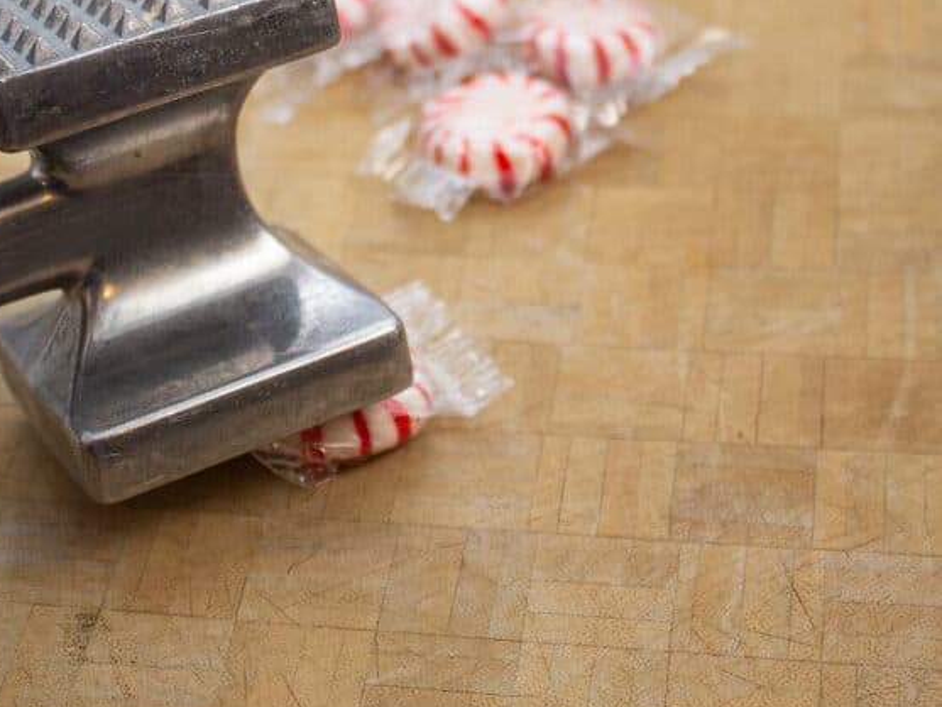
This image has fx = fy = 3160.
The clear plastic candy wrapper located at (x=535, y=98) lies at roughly 46 cm from the camera.
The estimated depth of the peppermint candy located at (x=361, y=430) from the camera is 40 cm.
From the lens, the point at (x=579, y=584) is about 38 cm away.
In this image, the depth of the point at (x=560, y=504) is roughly 39 cm.
